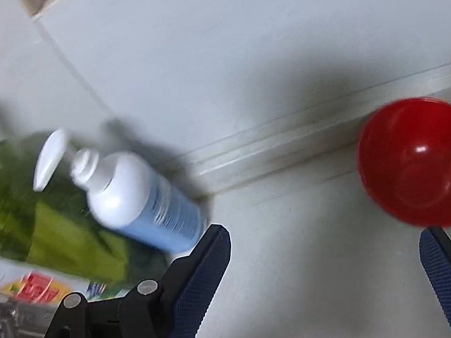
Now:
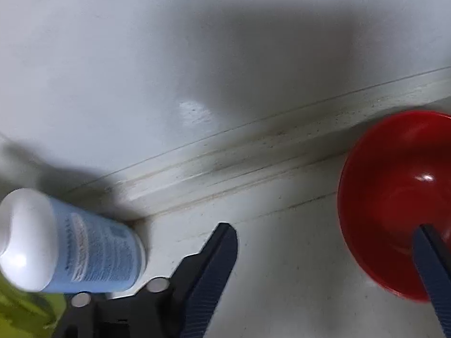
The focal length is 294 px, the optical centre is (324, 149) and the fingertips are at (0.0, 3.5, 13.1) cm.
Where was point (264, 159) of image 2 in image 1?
[304, 142]
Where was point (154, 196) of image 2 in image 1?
[219, 172]
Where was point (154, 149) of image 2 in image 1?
[223, 133]
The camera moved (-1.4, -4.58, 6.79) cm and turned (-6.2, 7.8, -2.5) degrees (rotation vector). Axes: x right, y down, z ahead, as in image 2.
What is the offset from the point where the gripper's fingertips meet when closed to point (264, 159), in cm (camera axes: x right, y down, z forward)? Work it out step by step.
Same point in image 1: (304, 142)
Lens distortion: small
Corrected for the turn = (304, 142) rotated by (6.2, -7.8, 2.5) degrees = (264, 108)
Shift in y = 108 - 159 = -51 px
Pixels from centre = 108 - 149 = -41 px
Depth = (focal length · move down - pixels from centre · move ahead) / shift = (294 · (-4.58) - (-41) · 6.79) / (-51) = (-1346.52 - (-278.39)) / (-51) = -1068.13 / (-51) = 20.9 cm
Right of the camera = (x - centre x) · depth / focal length = (264 - 324) · 20.9 / 294 = -4.3 cm
Down from the camera = (y - centre y) · depth / focal length = (159 - 149) · 20.9 / 294 = 0.7 cm
Offset = (right, down, depth) - fingertips = (-4.3, 0.7, 20.9) - (0.0, 3.5, 13.1) = (-4.3, -2.8, 7.8) cm
If I closed now, would that point be between the fingertips? no
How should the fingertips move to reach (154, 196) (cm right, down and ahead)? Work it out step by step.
Same point in image 1: (219, 172)
Lens distortion: too large to triangulate
Depth by eye ≈ 19.0 cm
Right of the camera ≈ -12.6 cm
Down from the camera ≈ 3.5 cm
Offset = (right, down, depth) - fingertips = (-12.6, 3.5, 19.0) - (0.0, 3.5, 13.1) = (-12.6, 0.0, 5.9) cm
If I closed now, would that point be between the fingertips? no
